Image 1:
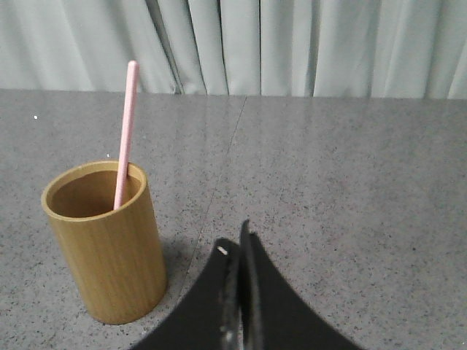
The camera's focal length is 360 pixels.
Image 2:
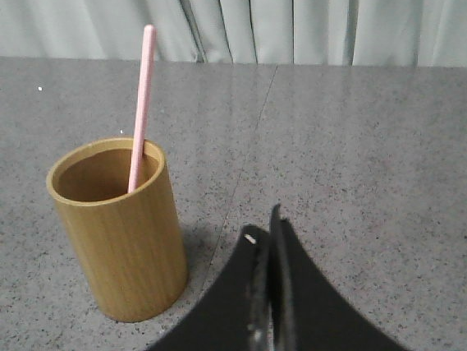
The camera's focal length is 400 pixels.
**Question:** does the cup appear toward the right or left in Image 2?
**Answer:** Left.

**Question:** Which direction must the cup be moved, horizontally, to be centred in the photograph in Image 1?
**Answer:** Right.

